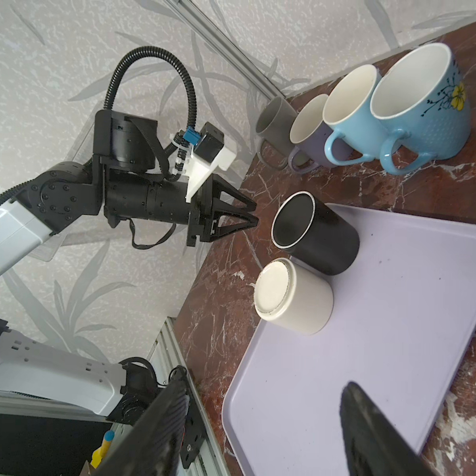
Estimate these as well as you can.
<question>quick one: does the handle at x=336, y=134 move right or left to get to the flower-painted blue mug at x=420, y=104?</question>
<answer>Right</answer>
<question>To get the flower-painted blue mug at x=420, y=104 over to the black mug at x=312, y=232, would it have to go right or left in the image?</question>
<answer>Left</answer>
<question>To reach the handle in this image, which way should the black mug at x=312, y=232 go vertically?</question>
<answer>Up</answer>
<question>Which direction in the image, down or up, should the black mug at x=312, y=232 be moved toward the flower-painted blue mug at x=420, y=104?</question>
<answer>Up</answer>
